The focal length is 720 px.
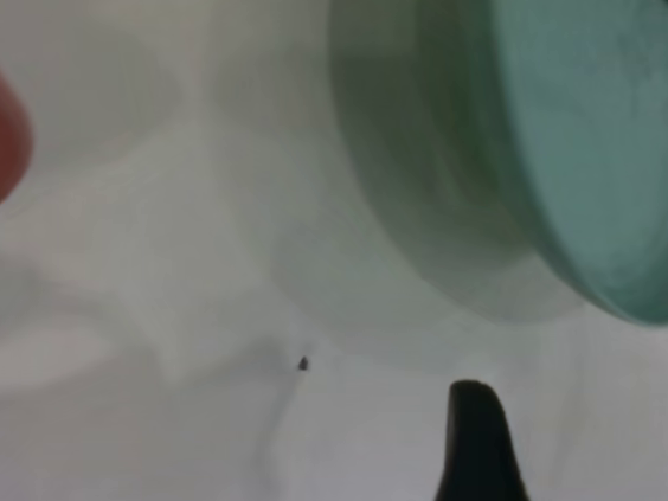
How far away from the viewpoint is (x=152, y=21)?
22.7 cm

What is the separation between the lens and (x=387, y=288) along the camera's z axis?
10.62 inches

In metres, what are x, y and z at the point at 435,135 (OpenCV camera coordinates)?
(0.040, -0.045, 0.286)

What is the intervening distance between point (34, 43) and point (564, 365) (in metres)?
0.244

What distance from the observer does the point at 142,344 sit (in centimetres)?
21.9

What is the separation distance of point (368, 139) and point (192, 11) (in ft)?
0.247

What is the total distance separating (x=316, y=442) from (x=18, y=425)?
9.5 cm

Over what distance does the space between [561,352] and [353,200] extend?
5.02 inches

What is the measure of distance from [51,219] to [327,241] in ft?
0.299

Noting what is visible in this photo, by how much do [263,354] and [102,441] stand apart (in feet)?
0.184

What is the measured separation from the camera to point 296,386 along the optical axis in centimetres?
24.6

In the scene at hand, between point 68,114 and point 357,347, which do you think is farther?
point 357,347

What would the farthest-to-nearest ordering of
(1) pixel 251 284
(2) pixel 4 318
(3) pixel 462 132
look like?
(3) pixel 462 132 > (1) pixel 251 284 > (2) pixel 4 318

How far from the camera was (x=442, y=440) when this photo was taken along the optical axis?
0.280 meters

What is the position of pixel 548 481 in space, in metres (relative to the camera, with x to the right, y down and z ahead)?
(0.093, 0.100, 0.311)

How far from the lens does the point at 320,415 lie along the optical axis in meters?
0.251

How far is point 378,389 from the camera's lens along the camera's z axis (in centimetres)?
26.5

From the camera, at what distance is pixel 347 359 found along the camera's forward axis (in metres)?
0.258

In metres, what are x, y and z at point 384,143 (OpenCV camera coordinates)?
(0.019, -0.040, 0.273)

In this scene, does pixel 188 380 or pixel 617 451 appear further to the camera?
pixel 617 451

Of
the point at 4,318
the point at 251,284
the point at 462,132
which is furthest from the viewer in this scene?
the point at 462,132

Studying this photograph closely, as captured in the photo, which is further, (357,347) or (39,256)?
(357,347)

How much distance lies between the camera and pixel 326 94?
0.260 metres
